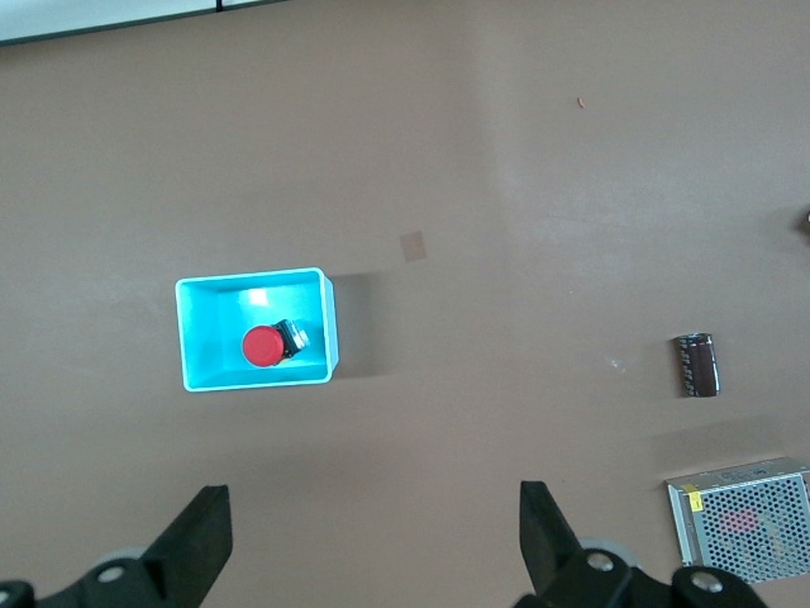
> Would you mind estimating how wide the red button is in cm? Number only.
3.6
